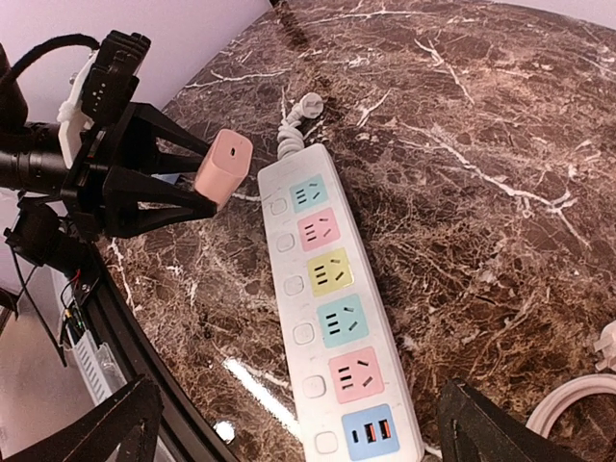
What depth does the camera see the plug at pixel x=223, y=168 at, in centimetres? around 20.7 cm
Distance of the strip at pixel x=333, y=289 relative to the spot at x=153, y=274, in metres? around 0.254 m
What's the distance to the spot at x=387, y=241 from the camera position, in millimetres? around 281 mm
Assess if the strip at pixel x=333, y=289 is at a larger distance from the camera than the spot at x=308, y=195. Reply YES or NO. NO
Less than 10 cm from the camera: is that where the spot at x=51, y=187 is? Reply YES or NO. NO
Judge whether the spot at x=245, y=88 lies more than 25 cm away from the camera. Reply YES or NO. YES
